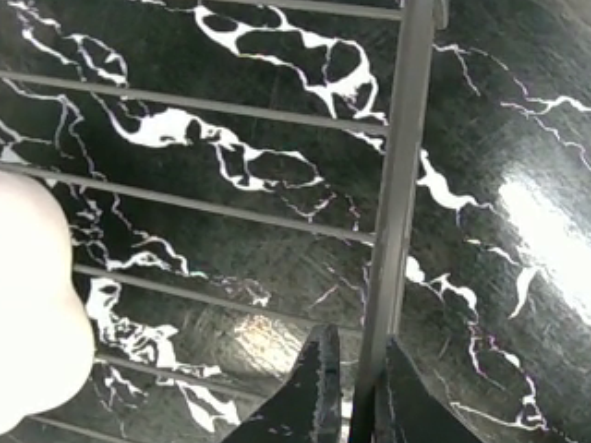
Q: How far off is the surface at (564, 412) from whoever took this picture?
A: approx. 28.8 cm
Q: Is the surface at (584, 395) less than 19 cm from the camera? Reply YES or NO.
A: NO
Q: What distance is the surface at (106, 259) from the camera at?
A: approx. 31.9 cm
